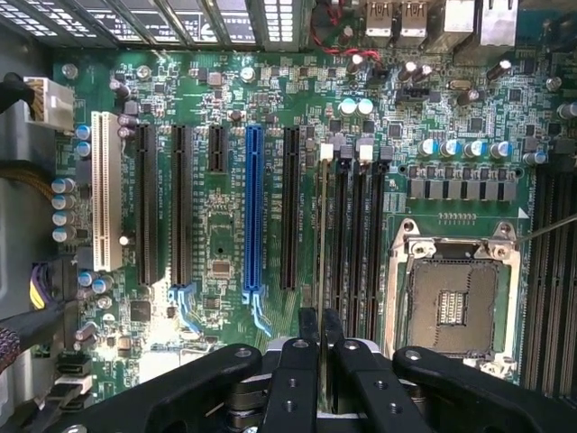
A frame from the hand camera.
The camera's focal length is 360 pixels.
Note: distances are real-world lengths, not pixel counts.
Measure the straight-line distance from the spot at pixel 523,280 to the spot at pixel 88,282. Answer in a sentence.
Going straight from the spot at pixel 523,280 to the spot at pixel 88,282 covers 24.9 cm.
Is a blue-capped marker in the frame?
no
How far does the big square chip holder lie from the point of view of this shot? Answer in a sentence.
In this image, the depth of the big square chip holder is roughly 20.4 cm.
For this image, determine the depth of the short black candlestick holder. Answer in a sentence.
I'd need a view that shows the short black candlestick holder, and this one doesn't.
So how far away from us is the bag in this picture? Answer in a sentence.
No bag in view, so I can't say.
